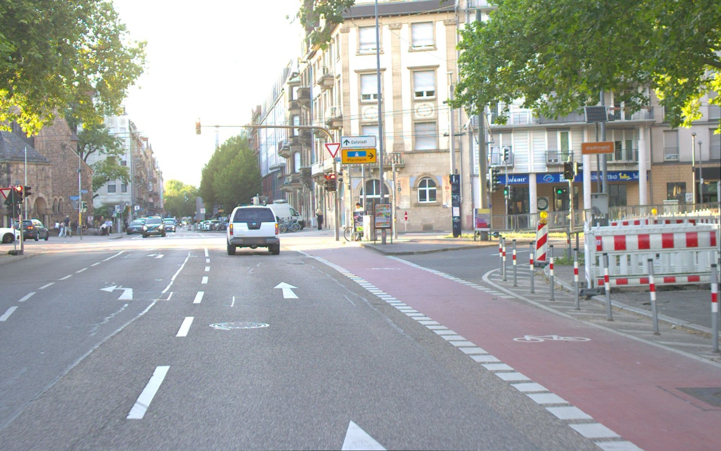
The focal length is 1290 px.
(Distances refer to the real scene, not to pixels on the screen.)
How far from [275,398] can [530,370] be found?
9.52 feet

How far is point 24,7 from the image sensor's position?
45.0m

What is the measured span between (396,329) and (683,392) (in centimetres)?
593

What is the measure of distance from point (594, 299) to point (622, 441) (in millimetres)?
13169

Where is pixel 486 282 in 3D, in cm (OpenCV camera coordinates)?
(263, 125, 2646)

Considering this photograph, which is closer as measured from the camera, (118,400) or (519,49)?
(118,400)

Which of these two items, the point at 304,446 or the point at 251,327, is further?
the point at 251,327

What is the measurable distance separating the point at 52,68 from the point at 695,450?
48.0 m

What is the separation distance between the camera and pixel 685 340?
1496 centimetres

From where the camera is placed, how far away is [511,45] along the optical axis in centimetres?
4427

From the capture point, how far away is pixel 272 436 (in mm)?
8695

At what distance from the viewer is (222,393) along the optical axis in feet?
34.7

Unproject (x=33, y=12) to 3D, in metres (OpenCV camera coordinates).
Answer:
(-11.40, -7.27, 45.17)

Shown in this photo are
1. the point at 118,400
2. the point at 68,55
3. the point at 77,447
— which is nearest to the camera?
the point at 77,447

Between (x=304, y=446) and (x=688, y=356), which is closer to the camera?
(x=304, y=446)

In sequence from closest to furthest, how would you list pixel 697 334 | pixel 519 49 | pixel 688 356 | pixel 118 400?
pixel 118 400
pixel 688 356
pixel 697 334
pixel 519 49

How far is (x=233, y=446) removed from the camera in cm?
826

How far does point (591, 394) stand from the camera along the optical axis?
10479mm

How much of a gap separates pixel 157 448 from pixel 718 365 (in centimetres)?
641

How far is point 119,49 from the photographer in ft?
189

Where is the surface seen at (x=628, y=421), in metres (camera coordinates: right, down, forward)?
(1.93, 1.42, 9.17)

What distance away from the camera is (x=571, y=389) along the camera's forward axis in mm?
10777

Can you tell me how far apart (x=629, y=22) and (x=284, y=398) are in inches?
612
